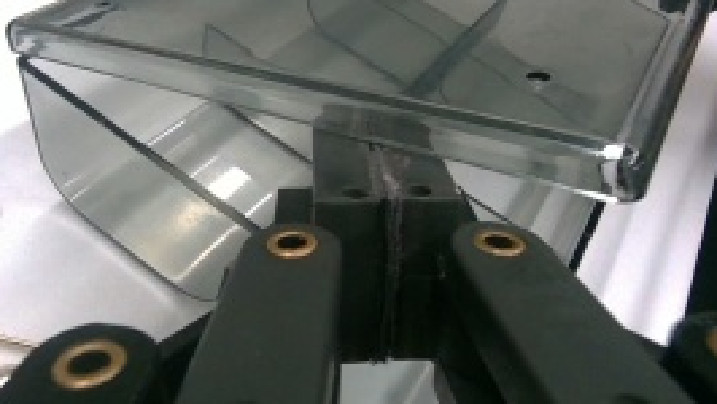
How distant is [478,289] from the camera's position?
6.8cm

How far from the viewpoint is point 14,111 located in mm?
167

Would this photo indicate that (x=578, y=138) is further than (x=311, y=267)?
Yes

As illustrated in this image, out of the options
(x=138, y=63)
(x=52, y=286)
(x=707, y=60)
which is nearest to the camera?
(x=138, y=63)

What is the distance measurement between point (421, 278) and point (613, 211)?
0.156 metres

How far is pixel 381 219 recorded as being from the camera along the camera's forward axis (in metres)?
0.082

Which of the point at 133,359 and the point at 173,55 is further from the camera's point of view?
the point at 173,55

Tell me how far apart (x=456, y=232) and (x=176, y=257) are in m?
0.096

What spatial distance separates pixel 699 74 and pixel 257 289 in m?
0.310

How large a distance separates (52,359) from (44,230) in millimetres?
102

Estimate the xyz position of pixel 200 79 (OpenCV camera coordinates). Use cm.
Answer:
(-3.0, -2.4, 11.1)

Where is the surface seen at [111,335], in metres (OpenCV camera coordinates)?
(-0.027, 0.014, 0.062)

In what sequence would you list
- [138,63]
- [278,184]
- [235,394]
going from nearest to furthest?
[235,394] → [138,63] → [278,184]

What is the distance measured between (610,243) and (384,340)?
0.145 m

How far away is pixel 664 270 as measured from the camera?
0.204 m

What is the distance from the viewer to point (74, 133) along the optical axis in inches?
5.32

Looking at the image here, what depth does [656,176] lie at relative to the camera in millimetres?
236

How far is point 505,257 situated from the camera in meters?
0.074

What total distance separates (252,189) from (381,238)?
9.8cm

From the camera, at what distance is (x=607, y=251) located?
0.660ft

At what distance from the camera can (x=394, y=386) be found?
0.147m

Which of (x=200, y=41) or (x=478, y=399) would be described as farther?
(x=200, y=41)

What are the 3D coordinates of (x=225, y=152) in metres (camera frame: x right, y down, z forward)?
(-0.041, -0.015, 0.179)
